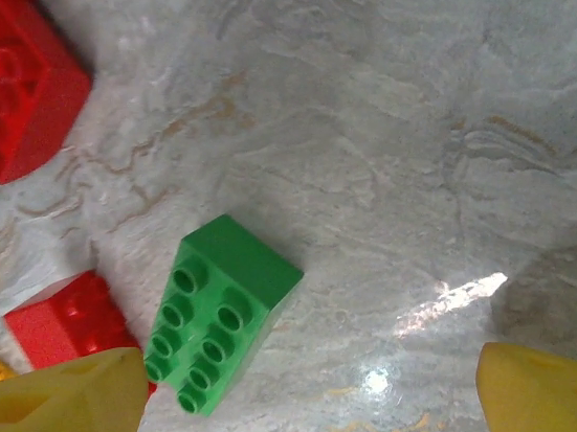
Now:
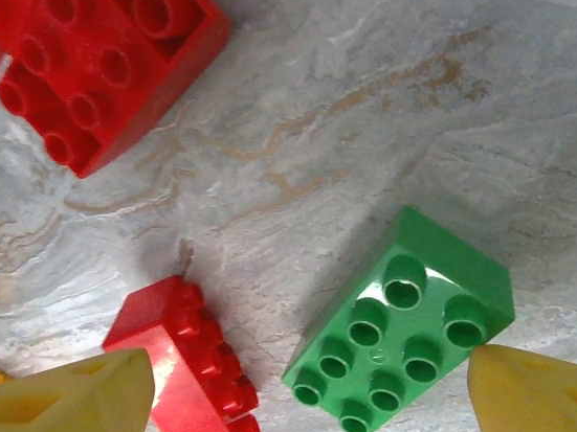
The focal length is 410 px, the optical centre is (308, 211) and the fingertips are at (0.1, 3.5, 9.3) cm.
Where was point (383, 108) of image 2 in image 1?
[193, 135]
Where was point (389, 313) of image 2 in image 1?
[190, 301]
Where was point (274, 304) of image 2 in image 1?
[156, 299]
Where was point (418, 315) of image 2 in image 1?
[206, 303]
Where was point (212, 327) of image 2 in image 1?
[112, 316]
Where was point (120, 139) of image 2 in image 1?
[23, 156]
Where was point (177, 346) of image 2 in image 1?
[62, 323]
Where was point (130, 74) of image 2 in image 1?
[5, 106]
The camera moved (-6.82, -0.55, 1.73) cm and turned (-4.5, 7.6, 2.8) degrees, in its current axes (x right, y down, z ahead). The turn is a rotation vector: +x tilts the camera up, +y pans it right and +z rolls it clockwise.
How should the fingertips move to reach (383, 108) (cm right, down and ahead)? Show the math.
Same point in image 1: (193, 135)
Lens distortion: small
Without the rotation = (193, 135) rotated by (4.5, -7.6, -2.8) degrees = (124, 104)
Disparity in x = 124 - 383 = -259 px
Pixels from centre = 124 - 308 = -184 px
Depth = (focal length · move right - pixels from centre · move ahead) / disparity = (410 · (-6.82) - (-184) · 1.73) / (-259) = (-2796.2 - (-318.32)) / (-259) = -2477.88 / (-259) = 9.6 cm
Right of the camera = (x - centre x) · depth / focal length = (383 - 308) · 9.6 / 410 = 1.8 cm
Down from the camera = (y - centre y) · depth / focal length = (108 - 211) · 9.6 / 410 = -2.4 cm
Offset = (right, down, depth) - fingertips = (1.8, -2.4, 9.6) - (0.1, 3.5, 9.3) = (1.7, -5.9, 0.3) cm
Is that point where the fingertips would close? no
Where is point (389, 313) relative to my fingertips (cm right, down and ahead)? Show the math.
Same point in image 1: (190, 301)
Lens distortion: small
Without the rotation = (190, 301) rotated by (4.5, -7.6, -2.8) degrees = (135, 278)
Disparity in x = 135 - 389 = -254 px
Pixels from centre = 135 - 308 = -173 px
Depth = (focal length · move right - pixels from centre · move ahead) / disparity = (410 · (-6.82) - (-173) · 1.73) / (-254) = (-2796.2 - (-299.29)) / (-254) = -2496.91 / (-254) = 9.8 cm
Right of the camera = (x - centre x) · depth / focal length = (389 - 308) · 9.8 / 410 = 1.9 cm
Down from the camera = (y - centre y) · depth / focal length = (313 - 211) · 9.8 / 410 = 2.4 cm
Offset = (right, down, depth) - fingertips = (1.9, 2.4, 9.8) - (0.1, 3.5, 9.3) = (1.8, -1.1, 0.5) cm
Is that point where the fingertips would close? maybe
